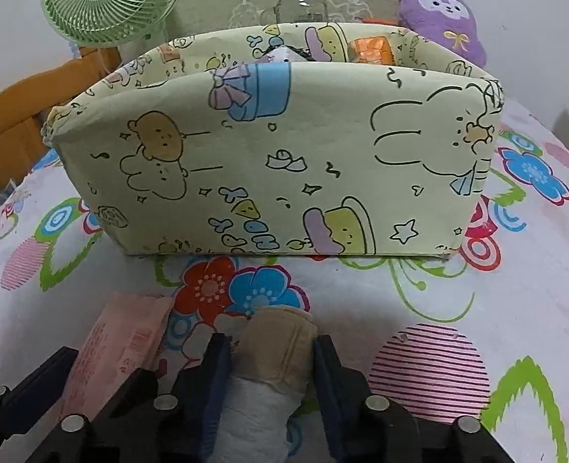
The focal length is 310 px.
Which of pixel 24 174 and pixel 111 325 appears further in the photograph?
pixel 24 174

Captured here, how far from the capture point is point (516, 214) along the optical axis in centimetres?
17.3

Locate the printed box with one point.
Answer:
(273,163)

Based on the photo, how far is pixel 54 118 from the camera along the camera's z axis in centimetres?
10.3

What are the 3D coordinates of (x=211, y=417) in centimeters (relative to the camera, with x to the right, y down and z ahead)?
(-2.0, 5.1, 7.3)

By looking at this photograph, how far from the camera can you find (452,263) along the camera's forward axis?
15.0 centimetres

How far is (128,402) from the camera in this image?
0.257 feet

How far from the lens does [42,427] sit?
9.5 centimetres

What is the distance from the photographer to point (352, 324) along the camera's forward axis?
131mm

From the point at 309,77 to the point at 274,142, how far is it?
2.8 cm

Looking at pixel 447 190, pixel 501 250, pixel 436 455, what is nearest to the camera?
pixel 436 455

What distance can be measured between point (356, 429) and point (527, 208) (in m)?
0.208

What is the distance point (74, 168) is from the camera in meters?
0.116

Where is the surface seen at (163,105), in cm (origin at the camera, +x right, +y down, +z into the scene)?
(-4.2, -4.6, 9.8)

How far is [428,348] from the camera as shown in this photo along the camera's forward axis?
11.8 cm

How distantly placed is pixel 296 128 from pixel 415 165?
4.7 centimetres

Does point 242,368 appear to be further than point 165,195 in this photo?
No

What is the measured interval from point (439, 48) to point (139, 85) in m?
0.182
